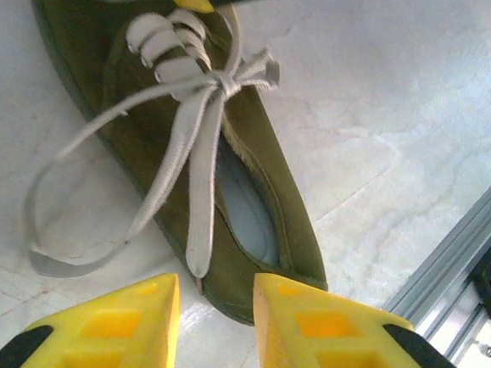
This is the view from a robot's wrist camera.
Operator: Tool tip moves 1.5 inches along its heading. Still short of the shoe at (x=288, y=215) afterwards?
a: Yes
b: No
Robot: a: Yes
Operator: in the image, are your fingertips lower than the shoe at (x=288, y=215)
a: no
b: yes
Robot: b: yes
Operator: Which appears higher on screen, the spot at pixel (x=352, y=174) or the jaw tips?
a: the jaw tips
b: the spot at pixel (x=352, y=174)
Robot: b: the spot at pixel (x=352, y=174)
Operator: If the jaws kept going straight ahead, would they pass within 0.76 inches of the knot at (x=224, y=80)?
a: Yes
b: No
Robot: b: No
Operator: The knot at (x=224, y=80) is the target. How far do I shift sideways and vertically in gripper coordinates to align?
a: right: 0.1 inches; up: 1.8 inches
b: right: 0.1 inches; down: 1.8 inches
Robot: a: right: 0.1 inches; up: 1.8 inches
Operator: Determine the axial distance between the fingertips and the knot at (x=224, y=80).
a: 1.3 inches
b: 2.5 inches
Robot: b: 2.5 inches
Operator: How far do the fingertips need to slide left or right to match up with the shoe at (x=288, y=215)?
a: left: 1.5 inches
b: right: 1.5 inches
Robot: b: right: 1.5 inches
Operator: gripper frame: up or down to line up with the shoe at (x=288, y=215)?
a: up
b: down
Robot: b: down
